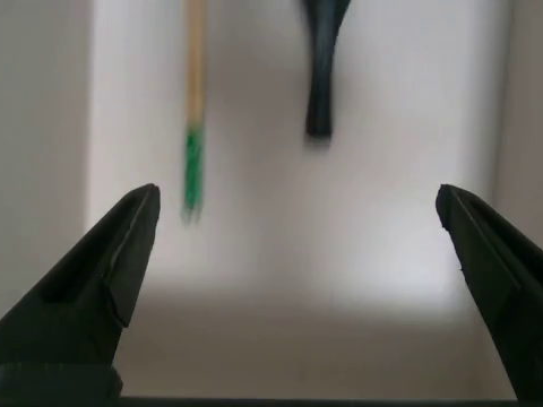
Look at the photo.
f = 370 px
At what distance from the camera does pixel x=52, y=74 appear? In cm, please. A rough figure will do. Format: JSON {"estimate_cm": 26}
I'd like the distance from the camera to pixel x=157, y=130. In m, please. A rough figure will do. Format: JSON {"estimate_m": 0.31}
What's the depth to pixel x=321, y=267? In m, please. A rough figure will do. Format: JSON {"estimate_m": 0.32}
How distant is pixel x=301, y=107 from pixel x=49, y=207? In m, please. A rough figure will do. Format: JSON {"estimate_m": 0.21}
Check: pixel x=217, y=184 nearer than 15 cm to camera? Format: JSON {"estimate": false}
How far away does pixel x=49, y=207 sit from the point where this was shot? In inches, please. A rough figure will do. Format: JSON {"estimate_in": 10}
